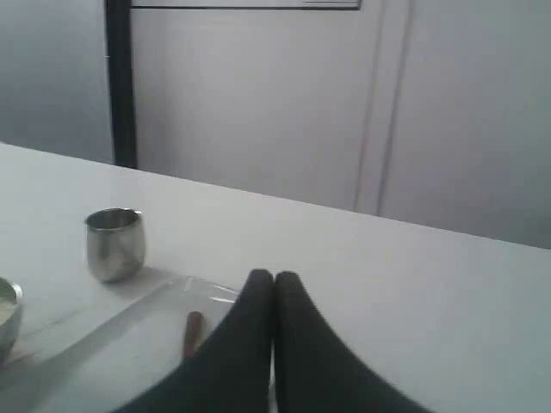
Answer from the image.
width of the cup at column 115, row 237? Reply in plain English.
It's about 0.068 m across.

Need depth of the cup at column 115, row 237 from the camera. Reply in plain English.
Approximately 0.509 m.

